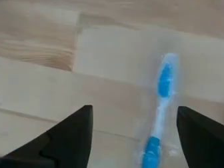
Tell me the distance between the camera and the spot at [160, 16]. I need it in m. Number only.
0.144
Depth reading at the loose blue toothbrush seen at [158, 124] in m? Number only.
0.165
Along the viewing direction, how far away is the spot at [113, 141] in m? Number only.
0.175
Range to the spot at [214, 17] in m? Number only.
0.139
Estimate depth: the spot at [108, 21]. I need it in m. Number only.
0.149
